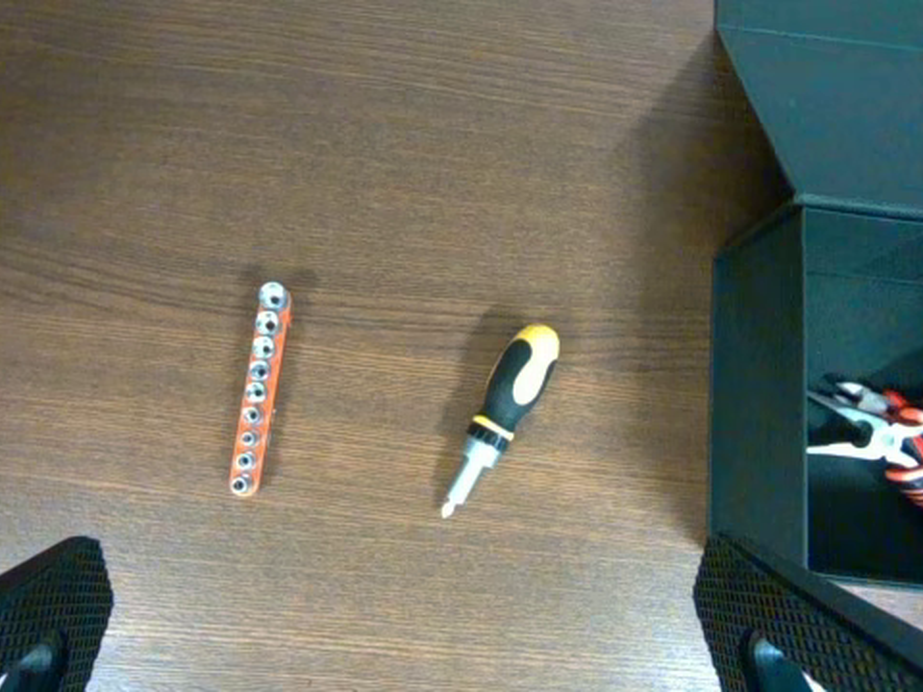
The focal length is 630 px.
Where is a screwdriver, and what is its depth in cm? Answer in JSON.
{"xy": [523, 368], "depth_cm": 34.2}
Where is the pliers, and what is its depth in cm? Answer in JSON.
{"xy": [898, 421], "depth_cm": 35.4}
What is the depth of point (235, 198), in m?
0.389
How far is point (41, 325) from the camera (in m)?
0.369
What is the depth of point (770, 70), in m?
0.387
